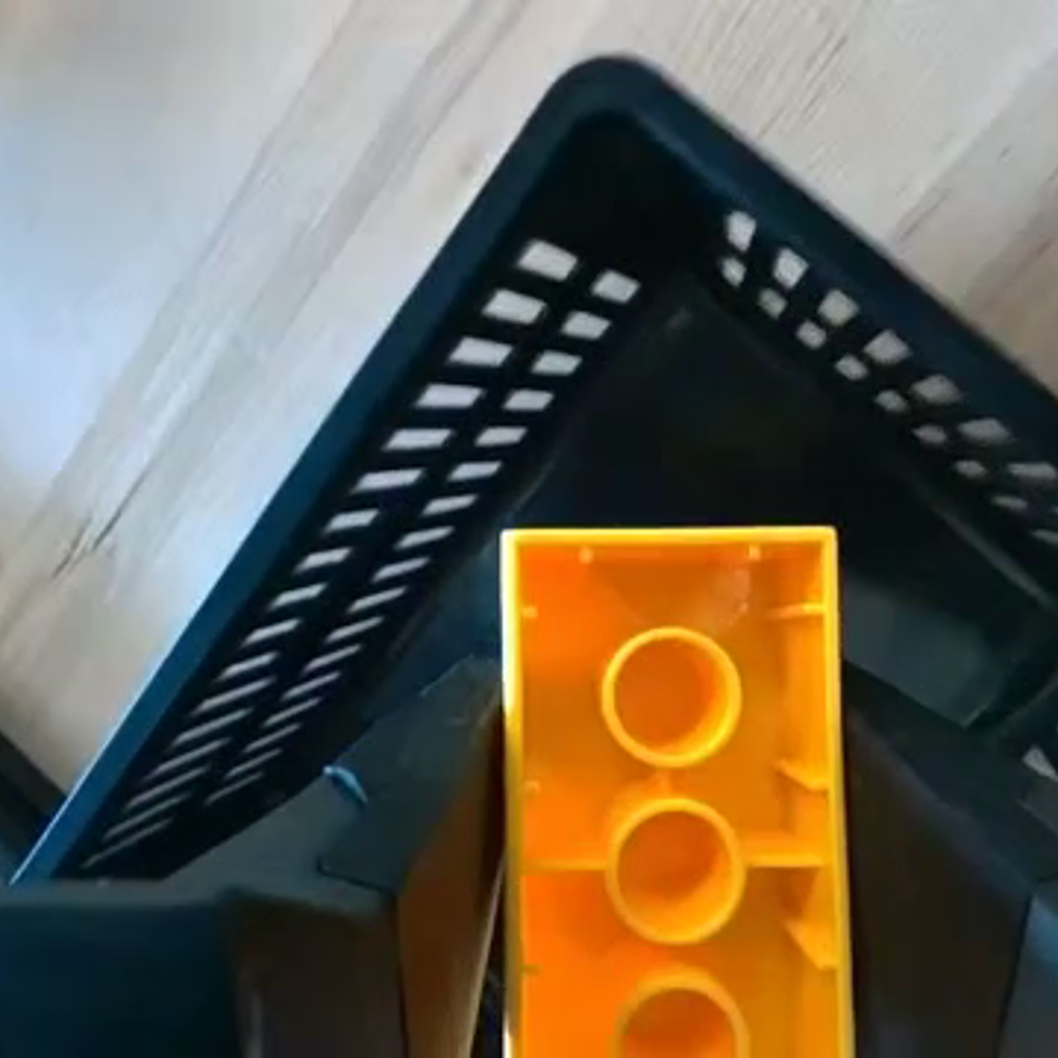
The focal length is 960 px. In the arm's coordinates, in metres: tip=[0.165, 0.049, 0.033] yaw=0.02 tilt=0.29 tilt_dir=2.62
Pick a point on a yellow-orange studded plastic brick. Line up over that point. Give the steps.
Yellow-orange studded plastic brick: at (668, 621)
Going straight down, the gripper lands at: (662, 704)
Offset right in the image ≈ 0.002 m
Offset up in the image ≈ 0.013 m
Image right, in the arm's axes = (cos(yaw), sin(yaw)) = (cos(0.02), sin(0.02)) = (1.000, 0.020)
Image up, in the arm's axes = (-sin(yaw), cos(yaw)) = (-0.020, 1.000)
Move = offset right * image right + offset up * image up = 0.002 * (1.000, 0.020) + 0.013 * (-0.020, 1.000) = (0.002, 0.013) m
Target = tip + move = (0.165, 0.049) + (0.002, 0.013) = (0.167, 0.062) m
Length of the move = sqrt(0.002^2 + 0.013^2) = 0.013 m
Lined up already (within 0.02 m)? 0.013 < 0.02, so yes
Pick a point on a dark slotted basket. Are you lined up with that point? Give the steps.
Dark slotted basket: at (662, 362)
Going straight down, the gripper lands at: (662, 704)
Offset right in the image ≈ -0.009 m
Offset up in the image ≈ 0.037 m
Image right, in the arm's axes = (cos(yaw), sin(yaw)) = (cos(0.02), sin(0.02)) = (1.000, 0.020)
Image up, in the arm's axes = (-sin(yaw), cos(yaw)) = (-0.020, 1.000)
Move = offset right * image right + offset up * image up = -0.009 * (1.000, 0.020) + 0.037 * (-0.020, 1.000) = (-0.010, 0.037) m
Target = tip + move = (0.165, 0.049) + (-0.010, 0.037) = (0.155, 0.086) m
Length of the move = sqrt((-0.010)^2 + 0.037^2) = 0.038 m
Lined up (within 0.02 m)? 0.038 >= 0.02, so no
